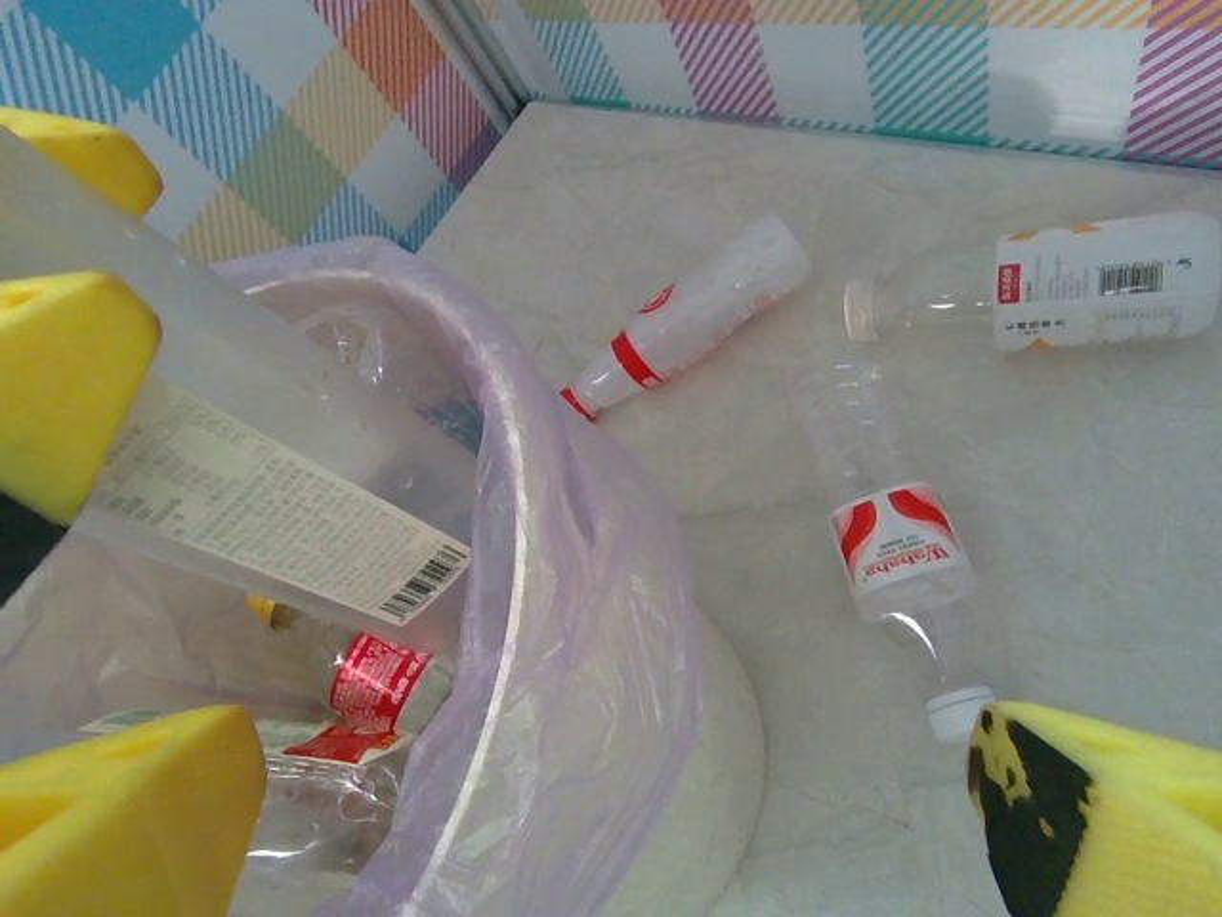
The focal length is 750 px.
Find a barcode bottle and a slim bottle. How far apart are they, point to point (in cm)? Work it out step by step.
Barcode bottle: at (1079, 283), depth ≈ 39.6 cm
Slim bottle: at (692, 316), depth ≈ 51.6 cm
Gap across the image ≈ 19.2 cm
Depth gap = 51.6 - 39.6 = 12.0 cm
Straight-line distance = sqrt(gap across the image^2 + depth gap^2) = sqrt(19.2^2 + 12.0^2) = 22.6 cm
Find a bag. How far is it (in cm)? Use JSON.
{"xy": [573, 631], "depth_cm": 18.2}
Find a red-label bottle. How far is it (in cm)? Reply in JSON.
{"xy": [894, 545], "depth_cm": 37.4}
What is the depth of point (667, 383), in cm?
55.8
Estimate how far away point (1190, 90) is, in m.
0.440
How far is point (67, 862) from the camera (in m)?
0.062
